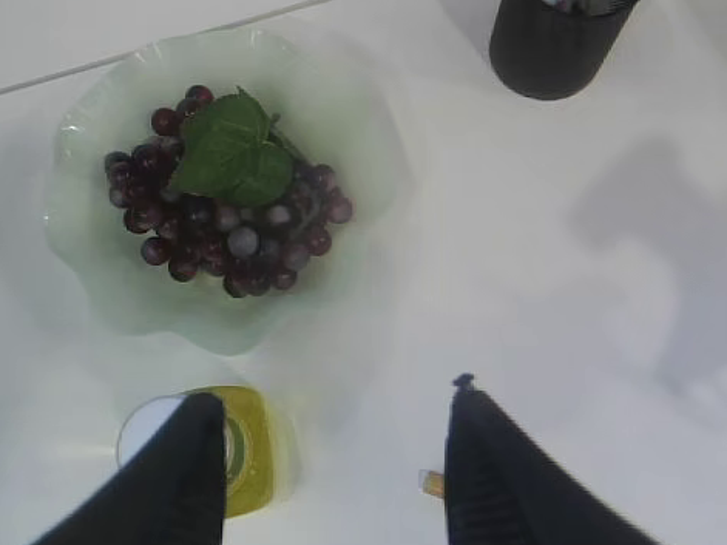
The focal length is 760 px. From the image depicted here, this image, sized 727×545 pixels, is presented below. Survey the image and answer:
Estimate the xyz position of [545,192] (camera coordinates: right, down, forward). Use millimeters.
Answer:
(125, -56, 531)

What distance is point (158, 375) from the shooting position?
498 mm

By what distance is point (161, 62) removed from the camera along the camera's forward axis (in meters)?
0.507

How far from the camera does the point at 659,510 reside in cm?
47.3

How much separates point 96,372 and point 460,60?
339 mm

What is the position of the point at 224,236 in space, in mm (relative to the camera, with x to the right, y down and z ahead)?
(-87, -22, 472)

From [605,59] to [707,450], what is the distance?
27.5cm

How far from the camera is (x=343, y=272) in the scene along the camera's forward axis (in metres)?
0.498

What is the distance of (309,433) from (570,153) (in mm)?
263

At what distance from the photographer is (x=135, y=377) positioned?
497 millimetres

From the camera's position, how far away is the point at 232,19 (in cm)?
57.3

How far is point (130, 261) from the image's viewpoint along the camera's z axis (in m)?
0.489

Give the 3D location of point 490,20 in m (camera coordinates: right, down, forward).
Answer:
(0.094, -0.188, 0.570)

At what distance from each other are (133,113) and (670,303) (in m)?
0.376

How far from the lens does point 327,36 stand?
0.567 metres

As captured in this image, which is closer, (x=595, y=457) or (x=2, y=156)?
(x=595, y=457)

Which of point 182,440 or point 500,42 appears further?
point 500,42

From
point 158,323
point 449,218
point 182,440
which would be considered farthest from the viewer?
point 449,218

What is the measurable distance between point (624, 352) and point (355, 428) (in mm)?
178

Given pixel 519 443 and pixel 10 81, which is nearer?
pixel 519 443

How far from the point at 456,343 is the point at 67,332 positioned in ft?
0.855

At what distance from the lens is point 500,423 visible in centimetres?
10.8

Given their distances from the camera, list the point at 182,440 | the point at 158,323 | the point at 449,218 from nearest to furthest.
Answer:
1. the point at 182,440
2. the point at 158,323
3. the point at 449,218
